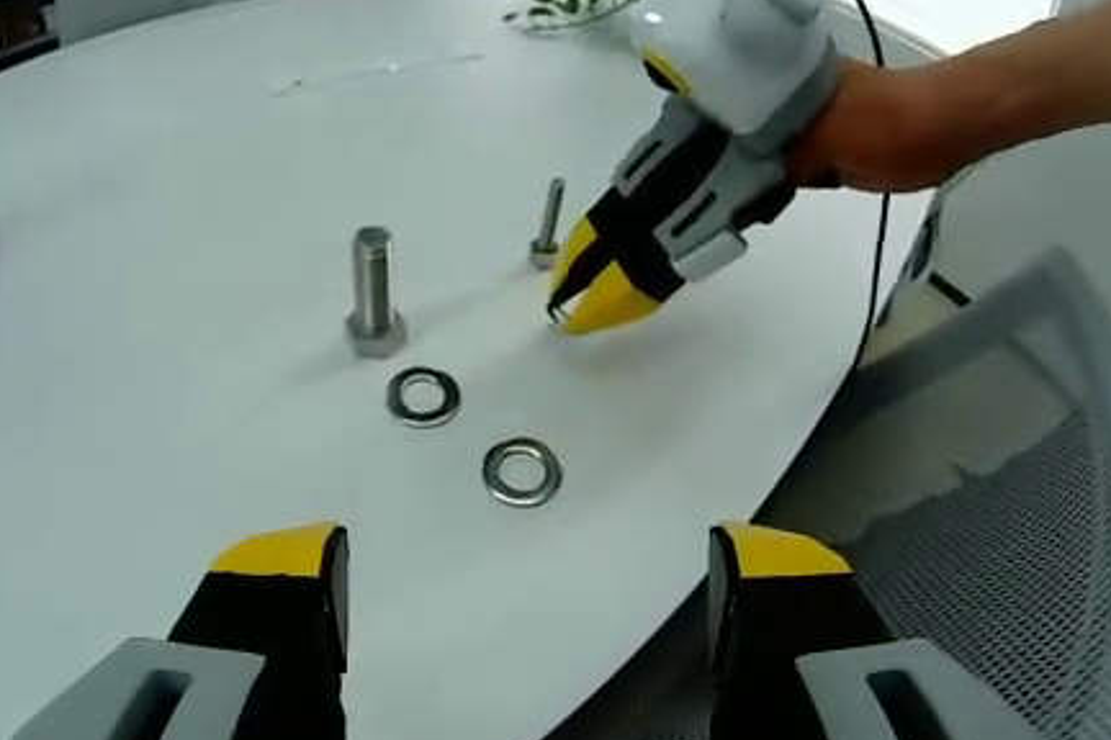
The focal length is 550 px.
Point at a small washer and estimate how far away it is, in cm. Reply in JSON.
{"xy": [402, 378], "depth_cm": 26.9}
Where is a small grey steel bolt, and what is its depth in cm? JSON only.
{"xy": [374, 327], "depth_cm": 27.2}
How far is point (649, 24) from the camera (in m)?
0.188
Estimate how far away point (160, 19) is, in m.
0.811
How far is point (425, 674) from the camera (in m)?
0.165
